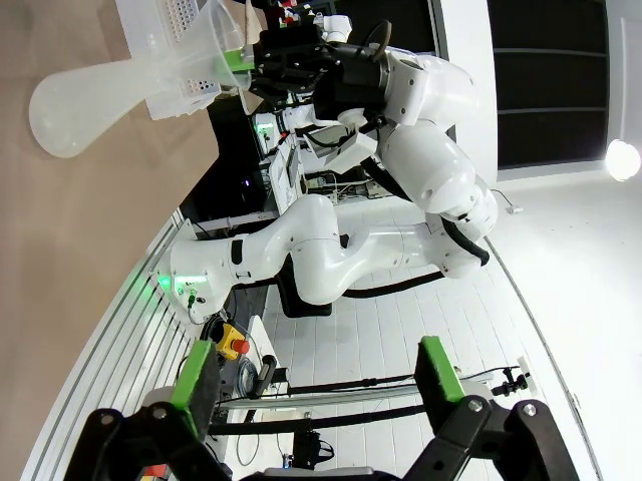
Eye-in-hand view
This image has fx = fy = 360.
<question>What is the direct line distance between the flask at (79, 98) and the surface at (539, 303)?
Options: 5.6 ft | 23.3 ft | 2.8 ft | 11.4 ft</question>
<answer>11.4 ft</answer>
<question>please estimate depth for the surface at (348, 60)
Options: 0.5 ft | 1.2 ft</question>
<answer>1.2 ft</answer>
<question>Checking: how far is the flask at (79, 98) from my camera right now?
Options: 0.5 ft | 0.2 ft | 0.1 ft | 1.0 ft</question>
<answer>1.0 ft</answer>
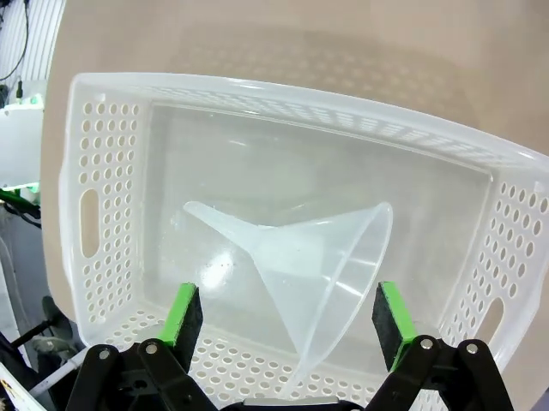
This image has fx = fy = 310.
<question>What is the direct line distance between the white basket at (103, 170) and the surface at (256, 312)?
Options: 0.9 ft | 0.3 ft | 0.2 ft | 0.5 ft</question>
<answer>0.5 ft</answer>
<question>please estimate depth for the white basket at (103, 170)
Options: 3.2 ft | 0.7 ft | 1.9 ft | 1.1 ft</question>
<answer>0.7 ft</answer>
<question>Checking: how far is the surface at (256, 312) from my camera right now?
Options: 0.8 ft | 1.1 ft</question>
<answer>0.8 ft</answer>
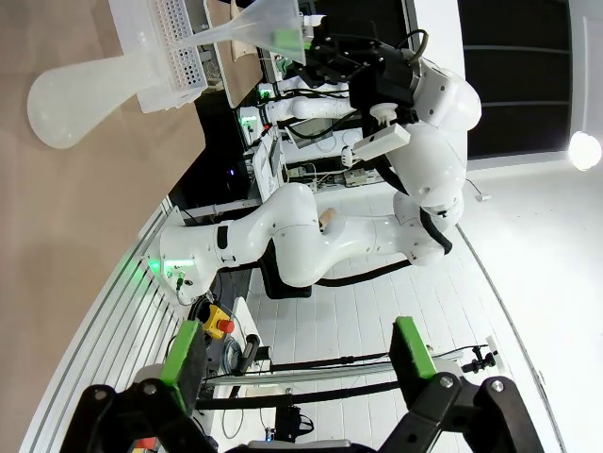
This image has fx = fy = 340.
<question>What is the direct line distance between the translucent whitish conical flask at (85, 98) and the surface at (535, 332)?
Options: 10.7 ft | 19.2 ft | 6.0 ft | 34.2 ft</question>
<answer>10.7 ft</answer>
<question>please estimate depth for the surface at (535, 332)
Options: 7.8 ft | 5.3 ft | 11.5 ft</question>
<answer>7.8 ft</answer>
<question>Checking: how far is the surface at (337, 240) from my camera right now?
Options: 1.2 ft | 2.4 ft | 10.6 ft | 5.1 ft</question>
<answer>2.4 ft</answer>
